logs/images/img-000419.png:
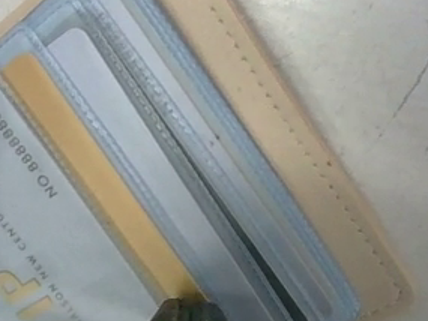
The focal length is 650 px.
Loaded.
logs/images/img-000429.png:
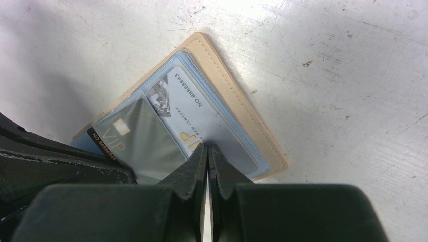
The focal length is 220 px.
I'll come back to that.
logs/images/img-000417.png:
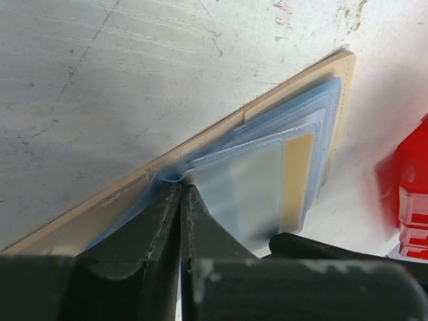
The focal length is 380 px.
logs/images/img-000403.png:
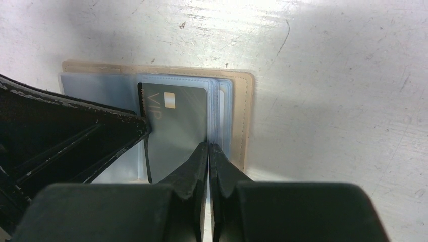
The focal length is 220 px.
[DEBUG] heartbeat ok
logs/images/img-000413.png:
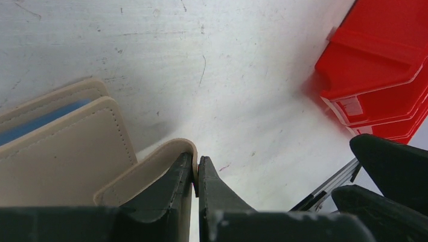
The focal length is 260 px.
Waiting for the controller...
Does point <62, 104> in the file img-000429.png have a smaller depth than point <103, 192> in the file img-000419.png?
no
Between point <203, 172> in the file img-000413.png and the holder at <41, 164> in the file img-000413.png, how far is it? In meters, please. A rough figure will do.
0.07 m
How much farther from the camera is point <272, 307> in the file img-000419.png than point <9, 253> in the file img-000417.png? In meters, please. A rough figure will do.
0.03 m
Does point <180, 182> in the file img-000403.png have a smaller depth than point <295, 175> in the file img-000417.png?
yes
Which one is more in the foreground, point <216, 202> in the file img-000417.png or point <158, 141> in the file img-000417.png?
point <158, 141> in the file img-000417.png
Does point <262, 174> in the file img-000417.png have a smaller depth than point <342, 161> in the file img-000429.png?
no
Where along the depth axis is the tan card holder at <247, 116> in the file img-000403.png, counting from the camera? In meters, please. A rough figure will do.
0.15 m
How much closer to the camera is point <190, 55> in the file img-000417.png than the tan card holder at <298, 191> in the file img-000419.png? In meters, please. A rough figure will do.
0.03 m
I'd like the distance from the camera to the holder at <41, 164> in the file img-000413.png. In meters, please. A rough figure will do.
0.10 m
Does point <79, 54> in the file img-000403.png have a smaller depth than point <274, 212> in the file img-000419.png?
no
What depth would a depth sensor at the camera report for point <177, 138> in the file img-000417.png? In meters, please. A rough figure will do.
0.13 m
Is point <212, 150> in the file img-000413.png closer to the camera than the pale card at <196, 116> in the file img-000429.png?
no
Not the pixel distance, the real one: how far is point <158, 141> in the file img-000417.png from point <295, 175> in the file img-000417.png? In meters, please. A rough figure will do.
0.08 m
